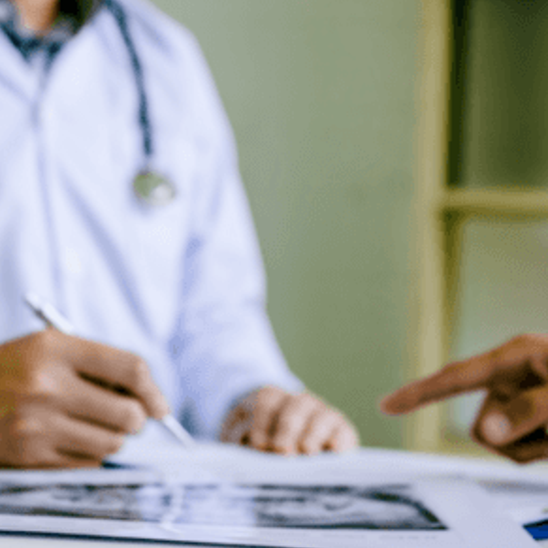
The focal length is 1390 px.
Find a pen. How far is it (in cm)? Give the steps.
Position in the image: (70, 330)
Opposite edges: (27, 294), (193, 445)
Size in pixels = √((193 − 27)² + (445 − 294)²) = 224 px
True size ≈ 12.7 cm
Depth = focal length × true size / size in pixels = 1390 × 12.7 / 224 = 78.8 cm
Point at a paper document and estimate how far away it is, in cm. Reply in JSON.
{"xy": [232, 507], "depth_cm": 64.7}
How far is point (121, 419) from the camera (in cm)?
76.3
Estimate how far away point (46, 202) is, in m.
1.11
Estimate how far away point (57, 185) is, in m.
1.12
